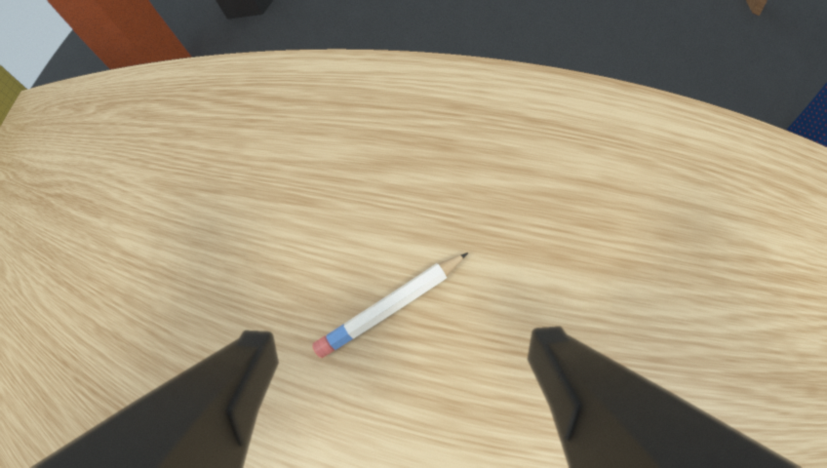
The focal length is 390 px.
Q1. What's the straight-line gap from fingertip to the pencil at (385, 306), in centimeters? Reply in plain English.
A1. Right now, the pencil at (385, 306) is 10.6 cm from the gripper tips.

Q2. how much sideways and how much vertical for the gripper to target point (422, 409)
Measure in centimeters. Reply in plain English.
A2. Along its own axes, the gripper should go toward point (422, 409) by 0.9 cm right and 8.4 cm down.

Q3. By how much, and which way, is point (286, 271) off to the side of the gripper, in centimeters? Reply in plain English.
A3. Centering the tool tip on point (286, 271) calls for a sideways translation of 6.8 cm left.

